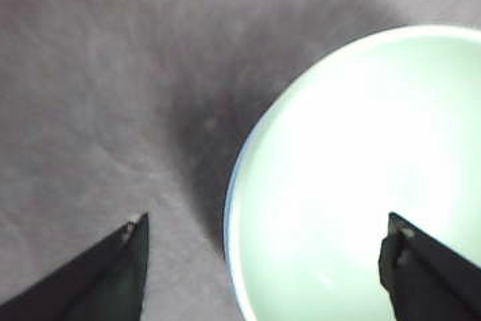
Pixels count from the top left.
if the hand moves 30 centimeters straight ahead, does it still fall short of the top green bowl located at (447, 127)
Answer yes or no.
No
Before grasping the top green bowl, does the gripper need to go left? Answer yes or no.
No
